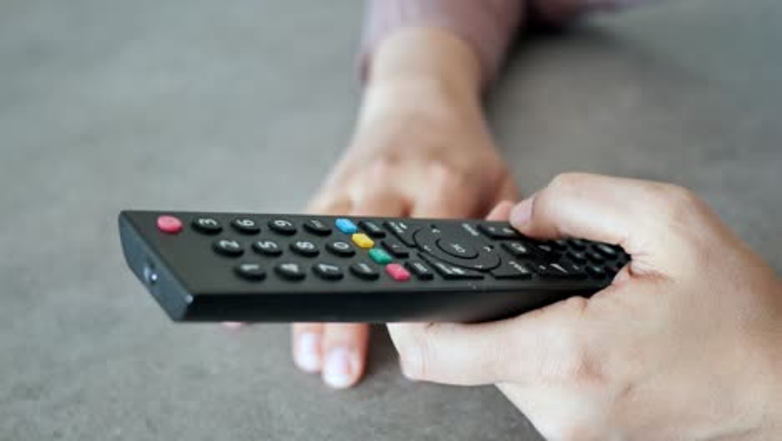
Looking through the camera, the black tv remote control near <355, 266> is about 465 millimetres away.
